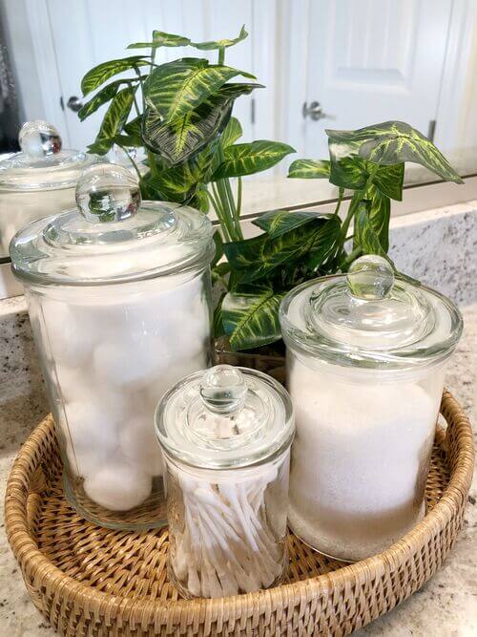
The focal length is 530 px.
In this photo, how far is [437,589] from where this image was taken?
1.20 feet

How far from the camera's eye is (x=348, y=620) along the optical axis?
317 millimetres

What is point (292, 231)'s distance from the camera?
408mm

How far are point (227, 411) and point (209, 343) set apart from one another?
110 mm

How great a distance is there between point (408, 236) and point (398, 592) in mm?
475

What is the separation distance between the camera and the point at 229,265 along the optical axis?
0.44 metres

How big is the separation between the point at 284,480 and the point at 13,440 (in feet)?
1.07

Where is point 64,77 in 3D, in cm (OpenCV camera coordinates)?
(-18, -25, 56)

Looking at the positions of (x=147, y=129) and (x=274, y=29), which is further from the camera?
(x=274, y=29)

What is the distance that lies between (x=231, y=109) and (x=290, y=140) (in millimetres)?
414

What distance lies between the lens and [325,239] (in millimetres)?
414

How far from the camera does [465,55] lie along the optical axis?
0.94 m

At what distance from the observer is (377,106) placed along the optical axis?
90 centimetres

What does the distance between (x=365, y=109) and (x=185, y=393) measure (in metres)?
0.70

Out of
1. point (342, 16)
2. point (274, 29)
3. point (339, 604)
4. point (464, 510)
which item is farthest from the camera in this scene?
point (342, 16)

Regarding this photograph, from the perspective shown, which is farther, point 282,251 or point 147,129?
point 282,251

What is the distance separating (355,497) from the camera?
0.35 metres

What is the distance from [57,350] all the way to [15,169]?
213 millimetres

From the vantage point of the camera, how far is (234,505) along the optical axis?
309 mm

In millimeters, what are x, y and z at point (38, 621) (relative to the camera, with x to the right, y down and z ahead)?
(-135, 204, 359)

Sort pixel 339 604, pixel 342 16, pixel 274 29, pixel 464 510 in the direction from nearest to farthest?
pixel 339 604 → pixel 464 510 → pixel 274 29 → pixel 342 16

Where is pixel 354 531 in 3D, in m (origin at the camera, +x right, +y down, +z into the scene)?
(0.08, 0.14, 0.36)

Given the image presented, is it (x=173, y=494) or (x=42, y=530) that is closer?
(x=173, y=494)
